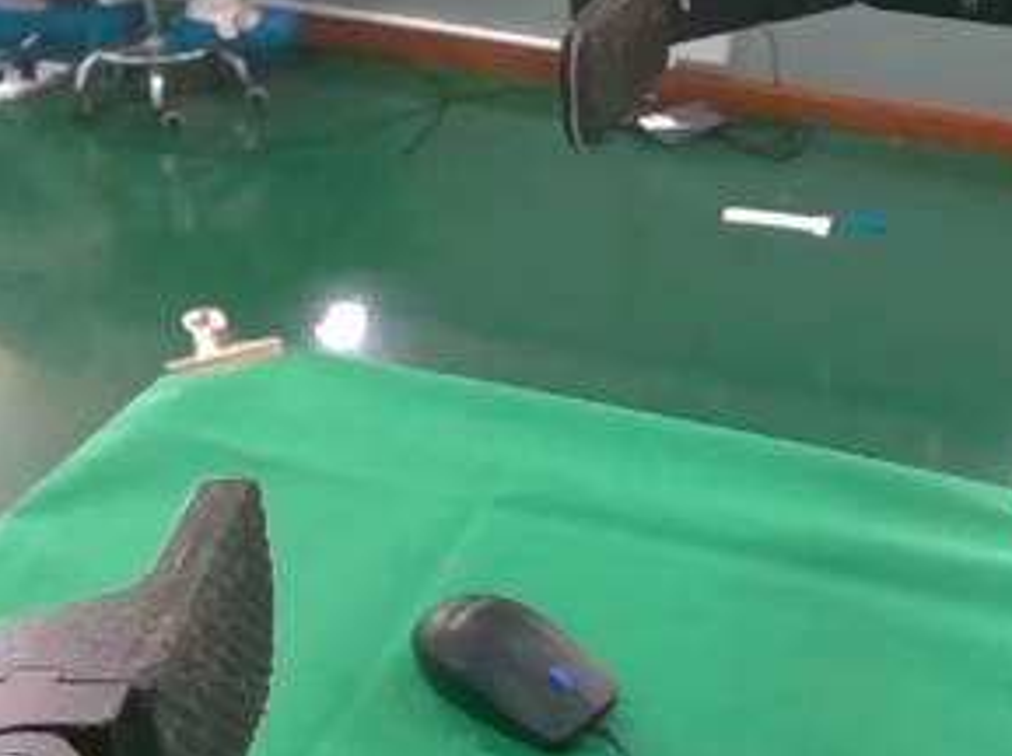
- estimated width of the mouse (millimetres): 57
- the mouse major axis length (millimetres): 94
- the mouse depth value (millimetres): 698
